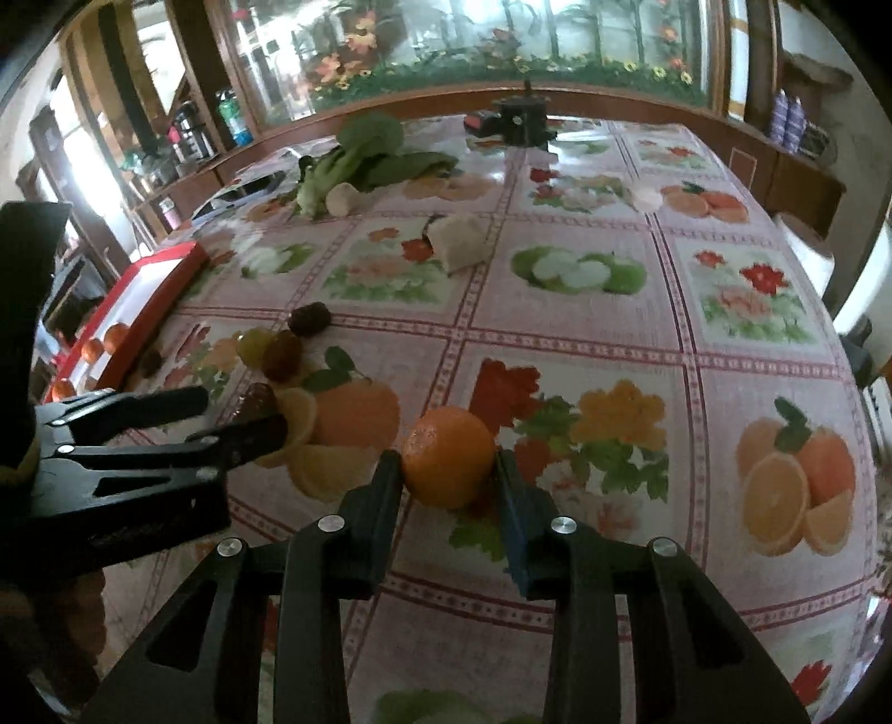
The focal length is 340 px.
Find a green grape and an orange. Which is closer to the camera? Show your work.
Green grape: pixel (252, 345), depth ≈ 17.7 cm
Orange: pixel (450, 448), depth ≈ 10.5 cm
Comparison: 10.5 < 17.7
Answer: orange
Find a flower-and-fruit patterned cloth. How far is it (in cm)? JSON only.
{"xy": [658, 365], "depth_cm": 14.2}
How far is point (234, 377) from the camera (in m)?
0.19
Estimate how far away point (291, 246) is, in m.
0.27
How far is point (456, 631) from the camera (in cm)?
9.7
